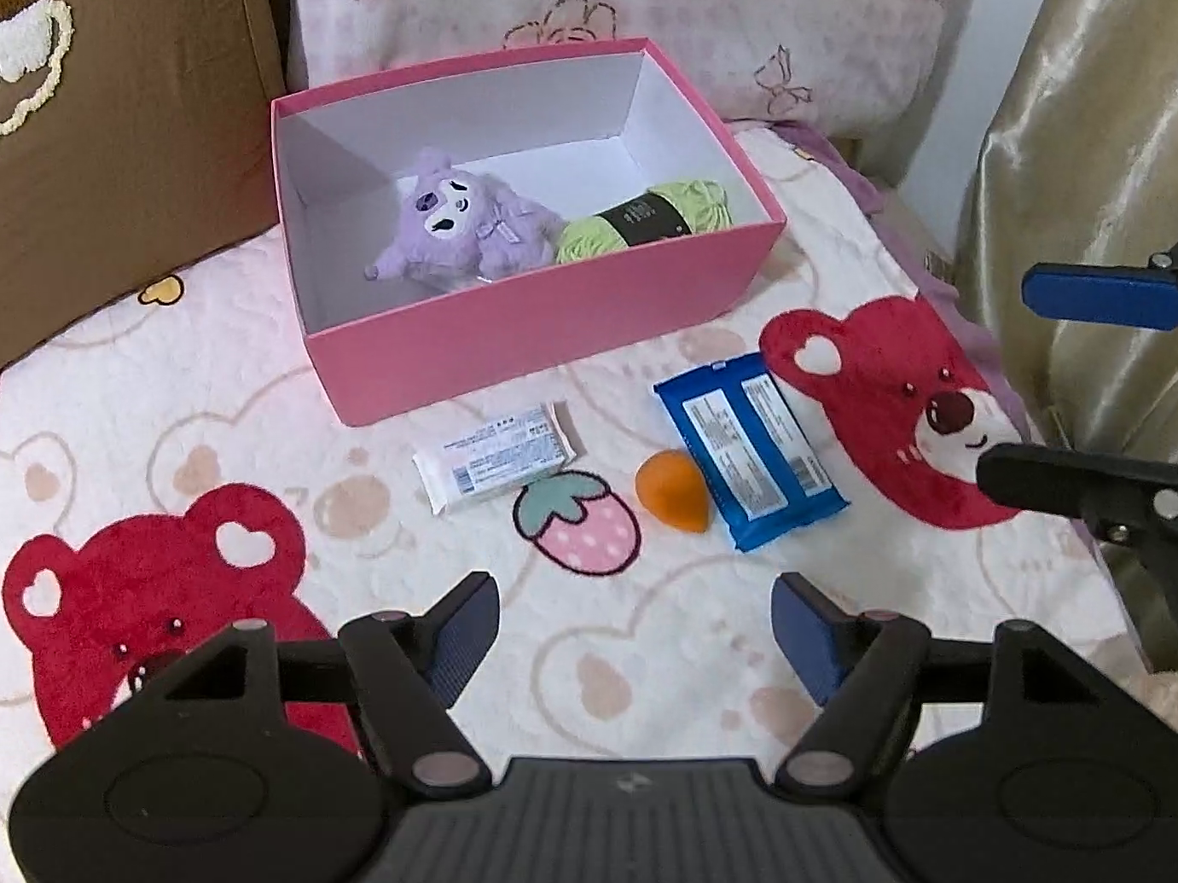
Which one is farther, camera-wise: the bear-print bedspread located at <160, 477> or the pink box located at <577, 127>?
the pink box
depth of the purple plush toy located at <463, 227>
(Unit: cm)
about 36.2 cm
The orange egg-shaped sponge located at <672, 489> — depth (cm)?
about 36.7 cm
Would a 7.7 cm slot accommodate the orange egg-shaped sponge located at <672, 489> widthwise? True or false?
true
distance the blue packet located at <734, 420> and the bear-print bedspread located at <160, 477>
(Unit: cm)
about 37.8 cm
